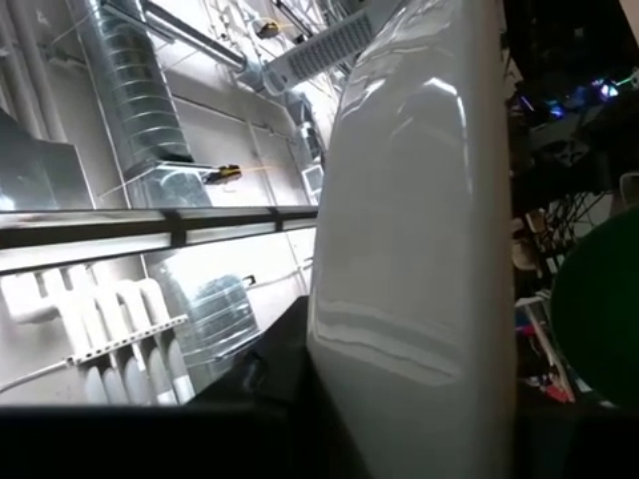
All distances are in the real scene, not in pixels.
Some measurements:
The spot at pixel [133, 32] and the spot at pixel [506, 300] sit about 3.3 meters from each other.
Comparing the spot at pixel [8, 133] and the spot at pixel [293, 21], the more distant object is the spot at pixel [293, 21].
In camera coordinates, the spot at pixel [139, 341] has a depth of 2.1 meters.
